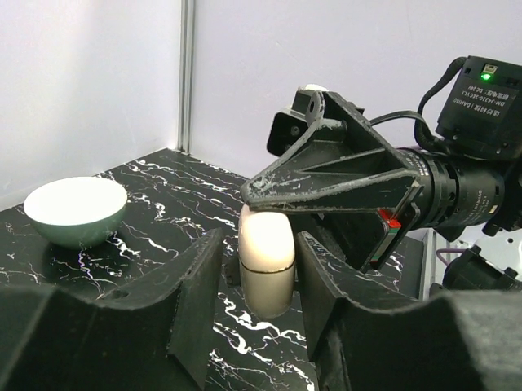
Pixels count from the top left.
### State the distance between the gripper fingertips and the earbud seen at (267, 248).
29 millimeters.

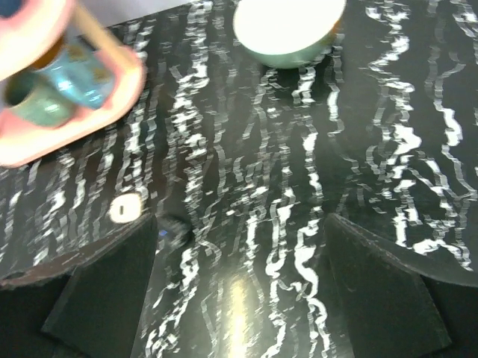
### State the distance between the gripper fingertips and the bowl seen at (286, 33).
389 millimeters.

